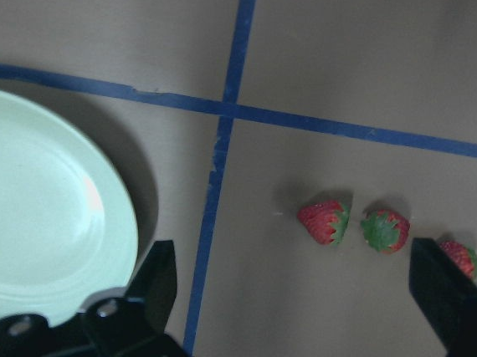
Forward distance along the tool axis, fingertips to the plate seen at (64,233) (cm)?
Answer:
11.7
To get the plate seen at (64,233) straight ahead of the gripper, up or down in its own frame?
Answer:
down
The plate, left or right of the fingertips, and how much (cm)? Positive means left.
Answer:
16.0
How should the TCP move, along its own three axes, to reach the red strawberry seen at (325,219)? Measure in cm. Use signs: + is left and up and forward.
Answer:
(-2.8, -2.6, 10.3)
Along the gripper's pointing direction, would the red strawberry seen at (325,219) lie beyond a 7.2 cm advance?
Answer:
yes
